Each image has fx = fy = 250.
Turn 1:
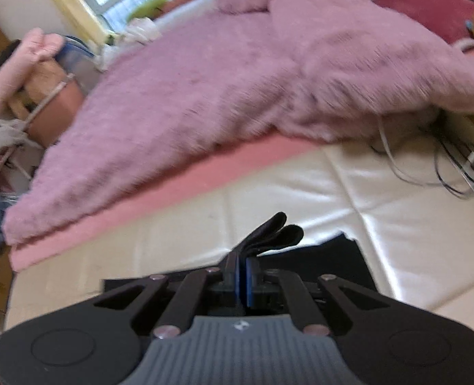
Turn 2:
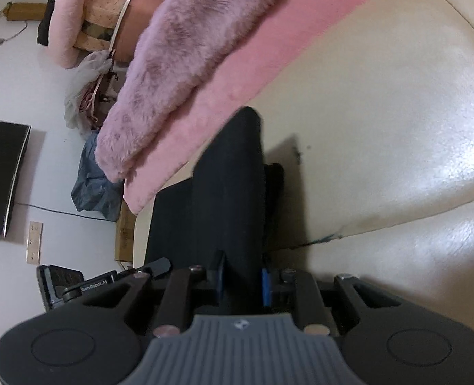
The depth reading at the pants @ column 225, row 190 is 0.137 metres.
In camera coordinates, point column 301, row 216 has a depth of 0.171 metres.
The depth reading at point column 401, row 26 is 0.108 metres.
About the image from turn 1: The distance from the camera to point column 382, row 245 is 0.278 metres.
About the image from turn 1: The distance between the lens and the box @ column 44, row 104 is 1.475 metres.
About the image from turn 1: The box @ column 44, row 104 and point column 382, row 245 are 2.226 metres apart.
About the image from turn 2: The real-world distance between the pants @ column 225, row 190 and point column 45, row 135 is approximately 1.828 metres.
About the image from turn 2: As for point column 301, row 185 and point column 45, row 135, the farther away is point column 45, row 135.
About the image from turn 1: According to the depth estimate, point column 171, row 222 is 0.468 metres from the camera.
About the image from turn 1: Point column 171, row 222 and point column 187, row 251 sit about 0.082 metres from each other.
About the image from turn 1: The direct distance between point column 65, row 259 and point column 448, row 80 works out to 0.912 metres.
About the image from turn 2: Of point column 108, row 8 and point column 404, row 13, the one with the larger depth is point column 108, row 8.
